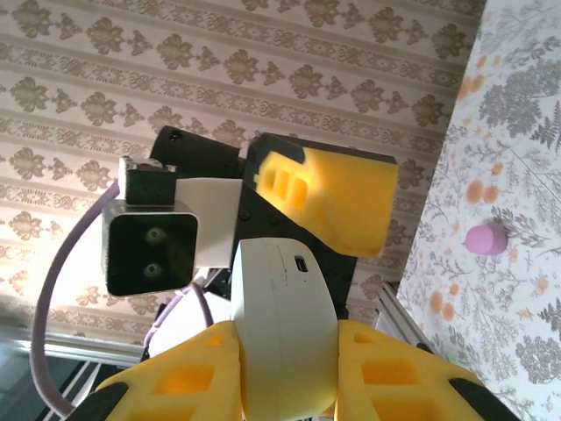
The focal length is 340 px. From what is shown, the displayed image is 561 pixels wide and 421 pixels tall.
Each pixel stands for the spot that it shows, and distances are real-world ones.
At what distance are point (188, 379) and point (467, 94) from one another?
27.84 inches

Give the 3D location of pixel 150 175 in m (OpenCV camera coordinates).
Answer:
(-0.062, -0.016, 0.159)

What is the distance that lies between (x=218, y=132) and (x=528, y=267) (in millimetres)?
587

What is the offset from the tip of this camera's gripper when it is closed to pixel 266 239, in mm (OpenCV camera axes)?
(-7, -26, 16)

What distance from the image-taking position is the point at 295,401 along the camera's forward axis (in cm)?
8.1

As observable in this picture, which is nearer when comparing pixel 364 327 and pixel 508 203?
pixel 364 327

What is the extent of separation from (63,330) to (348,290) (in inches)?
34.77

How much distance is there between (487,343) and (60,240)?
845 millimetres

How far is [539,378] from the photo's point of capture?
0.382 metres

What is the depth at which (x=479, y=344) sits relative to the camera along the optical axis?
0.483 metres

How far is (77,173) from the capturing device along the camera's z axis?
2.395 feet

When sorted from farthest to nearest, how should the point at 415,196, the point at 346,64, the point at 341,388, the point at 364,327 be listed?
the point at 415,196, the point at 346,64, the point at 364,327, the point at 341,388

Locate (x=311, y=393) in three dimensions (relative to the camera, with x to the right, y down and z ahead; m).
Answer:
(0.007, 0.044, 0.081)

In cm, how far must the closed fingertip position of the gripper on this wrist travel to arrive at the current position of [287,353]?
1.3

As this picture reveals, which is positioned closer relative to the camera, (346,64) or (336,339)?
(336,339)

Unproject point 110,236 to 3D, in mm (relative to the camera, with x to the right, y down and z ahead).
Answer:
(-75, 11, 147)

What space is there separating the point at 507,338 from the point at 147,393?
50.5 cm

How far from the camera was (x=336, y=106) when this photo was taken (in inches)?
28.60

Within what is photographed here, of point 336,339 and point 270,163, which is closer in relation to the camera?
point 336,339

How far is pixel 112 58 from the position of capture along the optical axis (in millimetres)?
680

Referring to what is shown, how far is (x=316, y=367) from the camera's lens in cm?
8.1

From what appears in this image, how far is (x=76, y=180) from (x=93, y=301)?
290mm

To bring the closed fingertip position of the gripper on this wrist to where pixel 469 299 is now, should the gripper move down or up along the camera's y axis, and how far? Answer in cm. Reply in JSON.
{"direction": "down", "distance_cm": 10.1}

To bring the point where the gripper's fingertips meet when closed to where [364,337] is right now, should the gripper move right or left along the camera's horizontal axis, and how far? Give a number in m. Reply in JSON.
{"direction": "right", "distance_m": 0.018}

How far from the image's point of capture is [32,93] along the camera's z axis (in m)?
0.687

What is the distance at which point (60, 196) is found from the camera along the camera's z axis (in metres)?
0.739

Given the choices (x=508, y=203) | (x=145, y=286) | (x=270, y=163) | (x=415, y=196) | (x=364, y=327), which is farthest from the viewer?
(x=415, y=196)
